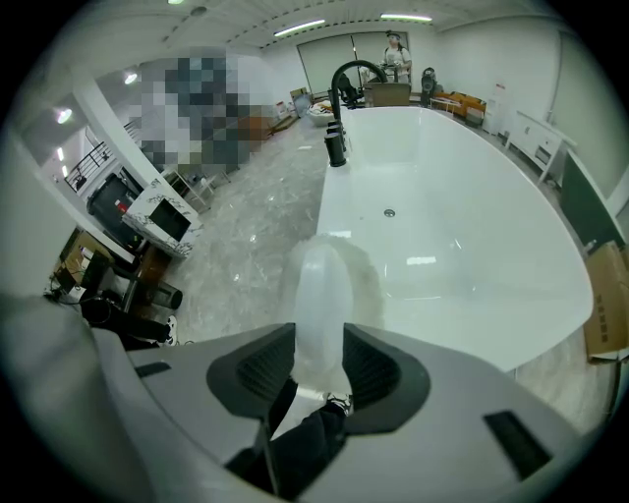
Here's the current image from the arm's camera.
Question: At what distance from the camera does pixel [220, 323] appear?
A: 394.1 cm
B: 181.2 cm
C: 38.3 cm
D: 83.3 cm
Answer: D

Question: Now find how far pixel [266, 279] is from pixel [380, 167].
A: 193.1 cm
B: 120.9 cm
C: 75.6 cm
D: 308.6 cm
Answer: B

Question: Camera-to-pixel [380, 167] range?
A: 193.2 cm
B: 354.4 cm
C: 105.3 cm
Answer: C

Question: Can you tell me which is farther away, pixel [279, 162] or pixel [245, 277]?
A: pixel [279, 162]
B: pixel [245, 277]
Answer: A

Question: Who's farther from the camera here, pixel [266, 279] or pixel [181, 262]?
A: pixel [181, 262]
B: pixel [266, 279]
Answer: A

